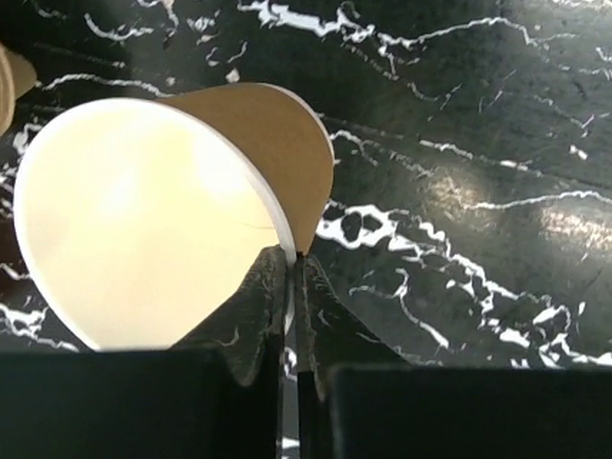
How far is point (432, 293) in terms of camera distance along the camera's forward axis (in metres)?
0.292

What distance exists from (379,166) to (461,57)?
6.3 centimetres

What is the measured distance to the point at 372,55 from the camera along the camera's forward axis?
0.254m

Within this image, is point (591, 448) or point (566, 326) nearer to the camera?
point (591, 448)

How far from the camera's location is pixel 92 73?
0.987ft

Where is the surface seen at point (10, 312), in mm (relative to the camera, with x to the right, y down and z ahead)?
(-207, 58, 391)

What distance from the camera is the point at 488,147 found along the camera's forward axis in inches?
10.07

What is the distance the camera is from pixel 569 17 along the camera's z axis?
8.90 inches

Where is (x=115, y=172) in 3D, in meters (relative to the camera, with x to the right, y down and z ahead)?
(-0.059, -0.018, 0.171)

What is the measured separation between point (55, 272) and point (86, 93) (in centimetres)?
17.1

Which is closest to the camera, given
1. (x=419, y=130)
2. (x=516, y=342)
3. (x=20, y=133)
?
(x=419, y=130)

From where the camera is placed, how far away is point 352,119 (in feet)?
0.882

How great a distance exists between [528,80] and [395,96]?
0.192ft

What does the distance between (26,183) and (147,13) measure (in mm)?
159

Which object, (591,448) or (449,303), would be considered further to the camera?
(449,303)

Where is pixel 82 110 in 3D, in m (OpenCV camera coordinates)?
(-0.058, -0.031, 0.143)

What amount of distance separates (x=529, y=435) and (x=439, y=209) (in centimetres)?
24.8

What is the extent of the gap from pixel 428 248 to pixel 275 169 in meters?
0.158

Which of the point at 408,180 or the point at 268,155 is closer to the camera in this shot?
the point at 268,155

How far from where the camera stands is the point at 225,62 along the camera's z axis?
0.276 meters

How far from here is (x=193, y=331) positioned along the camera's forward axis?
91 mm

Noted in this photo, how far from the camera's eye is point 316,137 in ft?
0.638

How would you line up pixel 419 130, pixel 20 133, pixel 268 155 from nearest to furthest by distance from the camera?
pixel 268 155
pixel 419 130
pixel 20 133
